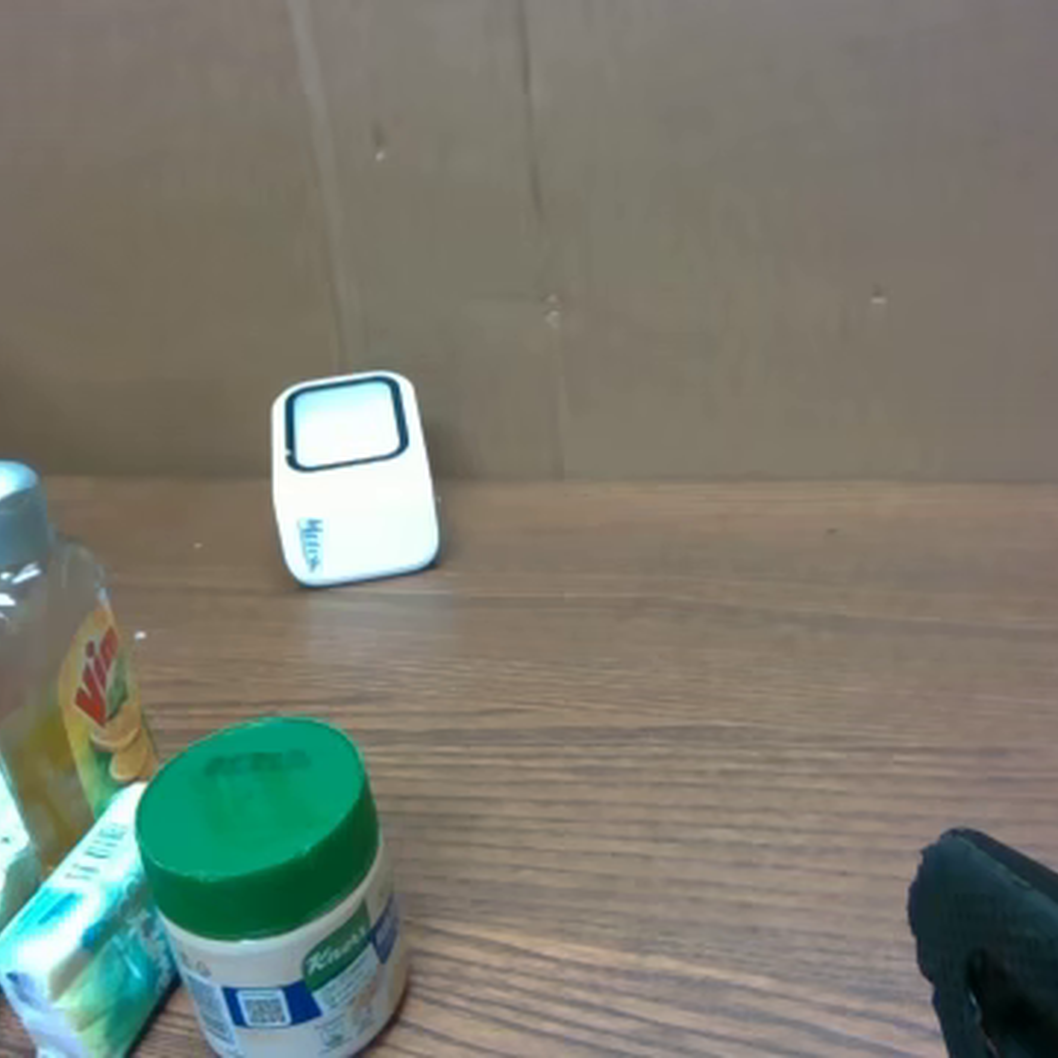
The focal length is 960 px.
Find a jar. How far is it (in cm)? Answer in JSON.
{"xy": [257, 812], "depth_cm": 26.4}
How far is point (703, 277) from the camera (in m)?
0.571
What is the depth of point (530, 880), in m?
0.337
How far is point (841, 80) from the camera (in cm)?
50.4
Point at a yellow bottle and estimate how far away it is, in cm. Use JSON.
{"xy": [42, 650], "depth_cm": 30.6}
